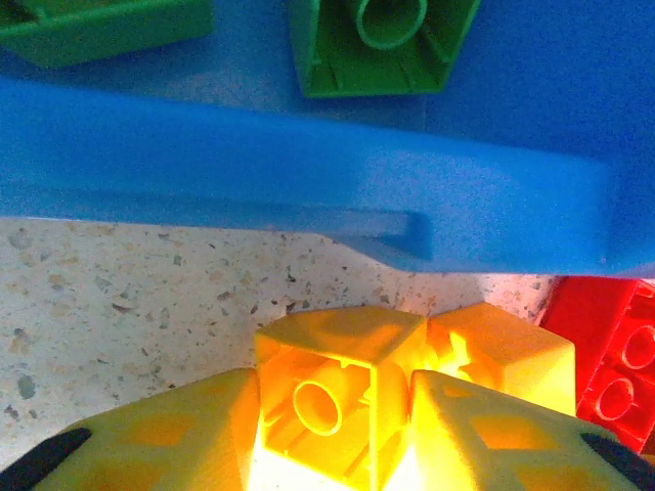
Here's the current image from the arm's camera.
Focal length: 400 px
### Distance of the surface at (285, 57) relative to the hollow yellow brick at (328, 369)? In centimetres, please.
7.0cm

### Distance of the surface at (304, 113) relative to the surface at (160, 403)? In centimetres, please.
6.7cm

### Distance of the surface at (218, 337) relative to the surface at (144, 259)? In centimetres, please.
2.6cm

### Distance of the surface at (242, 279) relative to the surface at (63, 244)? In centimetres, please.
3.9cm

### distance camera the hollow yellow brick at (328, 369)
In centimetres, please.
9.0cm

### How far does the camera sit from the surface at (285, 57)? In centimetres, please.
8.7cm

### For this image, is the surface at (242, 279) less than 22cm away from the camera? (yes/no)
yes

